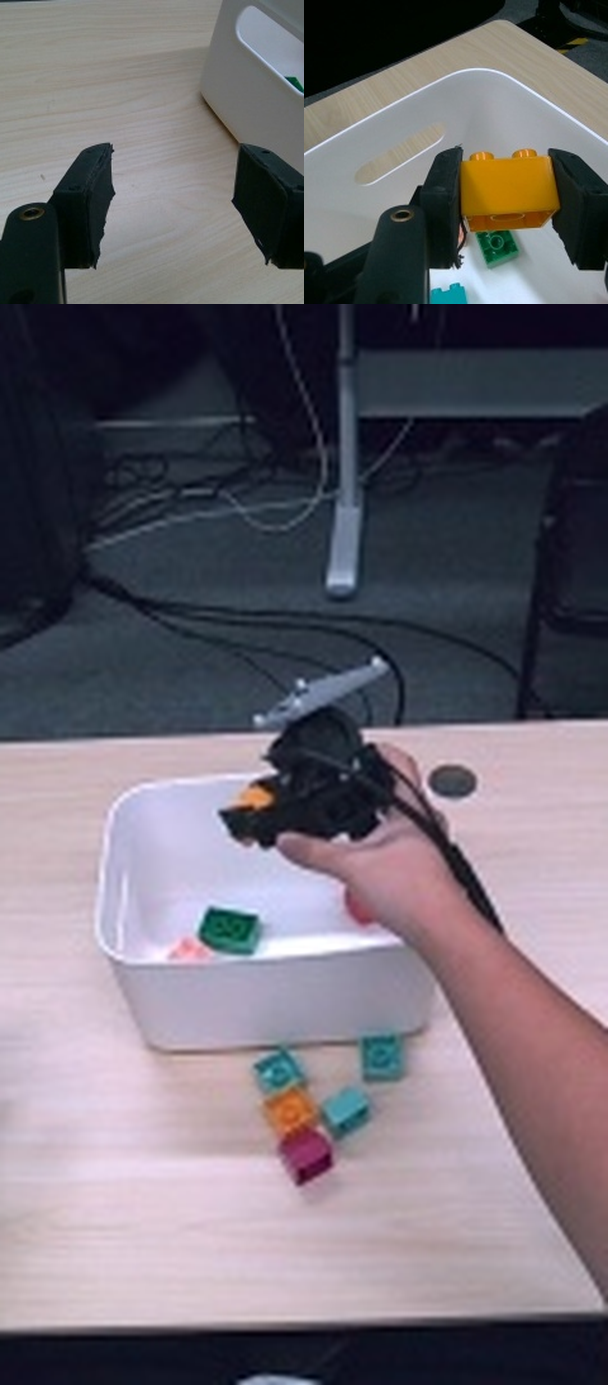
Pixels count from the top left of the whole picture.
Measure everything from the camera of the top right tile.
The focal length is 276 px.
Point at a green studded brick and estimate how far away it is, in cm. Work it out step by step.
Location: (499, 244)
Endpoints: (481, 251), (513, 240)
Apparent size = √((513 − 481)² + (251 − 240)²) = 34 px
Actual size ≈ 3.1 cm
Distance = focal length × actual size ÷ apparent size = 276 × 3.1 ÷ 34 = 25.2 cm
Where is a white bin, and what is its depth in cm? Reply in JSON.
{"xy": [370, 143], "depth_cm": 19.8}
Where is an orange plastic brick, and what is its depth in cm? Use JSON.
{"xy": [507, 191], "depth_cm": 9.0}
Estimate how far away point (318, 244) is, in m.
0.186
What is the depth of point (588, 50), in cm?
146.0
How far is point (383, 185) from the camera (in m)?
0.233
